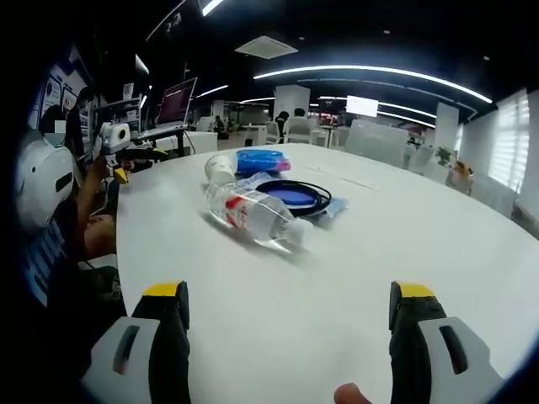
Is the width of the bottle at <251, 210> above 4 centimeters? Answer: yes
